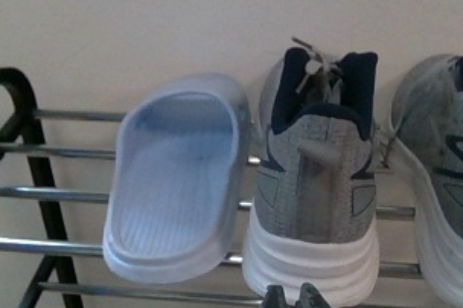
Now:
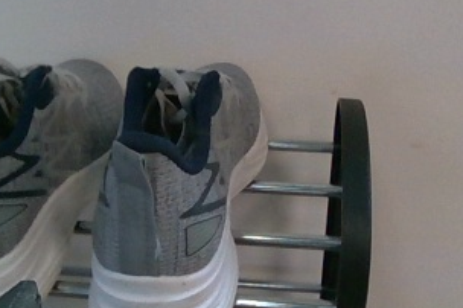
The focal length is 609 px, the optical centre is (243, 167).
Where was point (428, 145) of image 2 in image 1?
hidden
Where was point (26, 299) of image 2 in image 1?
on the gripper
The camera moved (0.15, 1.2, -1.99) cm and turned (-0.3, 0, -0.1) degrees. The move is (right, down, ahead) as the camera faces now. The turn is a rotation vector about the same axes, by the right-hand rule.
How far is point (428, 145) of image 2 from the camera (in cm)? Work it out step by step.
Match in image 1: hidden, so can't triangulate
Depth ≈ 56.7 cm
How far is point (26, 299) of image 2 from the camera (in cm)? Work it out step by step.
Match in image 1: it moves with the camera, so can't triangulate
Depth ≈ 9.3 cm
